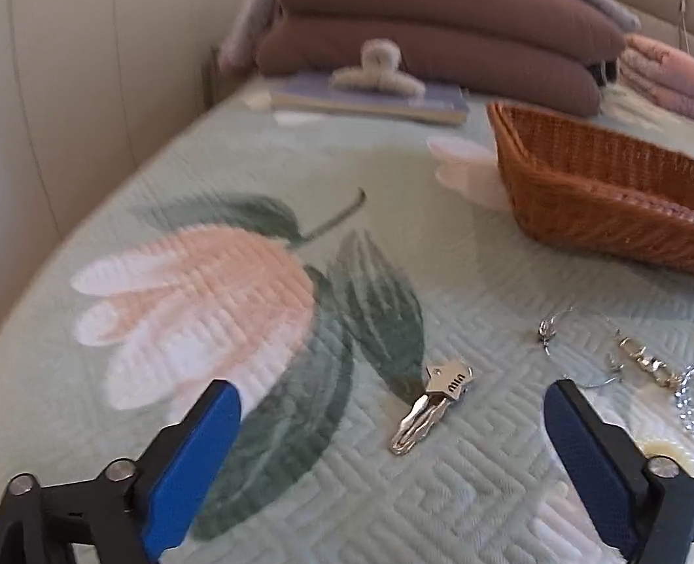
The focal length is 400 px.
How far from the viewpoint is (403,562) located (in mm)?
126

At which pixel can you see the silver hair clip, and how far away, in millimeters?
(433, 404), 180 millimeters

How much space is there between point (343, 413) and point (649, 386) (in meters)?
0.18

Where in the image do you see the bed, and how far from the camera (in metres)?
(286, 492), 0.149 metres

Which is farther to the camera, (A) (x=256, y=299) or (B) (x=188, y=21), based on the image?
(B) (x=188, y=21)

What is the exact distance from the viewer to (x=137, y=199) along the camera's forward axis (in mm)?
318

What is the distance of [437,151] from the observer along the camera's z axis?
1.308 feet

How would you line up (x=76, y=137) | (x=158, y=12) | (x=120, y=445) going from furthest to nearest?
(x=158, y=12)
(x=76, y=137)
(x=120, y=445)

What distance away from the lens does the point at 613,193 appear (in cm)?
21.3

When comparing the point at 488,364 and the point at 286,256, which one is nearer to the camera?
the point at 488,364

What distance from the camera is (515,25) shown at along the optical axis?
52.5 centimetres

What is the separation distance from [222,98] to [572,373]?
1.81 m

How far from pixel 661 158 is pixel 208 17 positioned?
1744 millimetres

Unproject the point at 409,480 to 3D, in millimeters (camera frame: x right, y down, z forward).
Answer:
(24, 83, 153)

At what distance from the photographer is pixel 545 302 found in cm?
23.3

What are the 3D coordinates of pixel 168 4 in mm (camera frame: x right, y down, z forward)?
(-687, -988, 1109)

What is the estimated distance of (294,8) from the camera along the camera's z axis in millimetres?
562

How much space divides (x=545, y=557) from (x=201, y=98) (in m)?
1.83

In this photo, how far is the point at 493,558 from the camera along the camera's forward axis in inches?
4.88
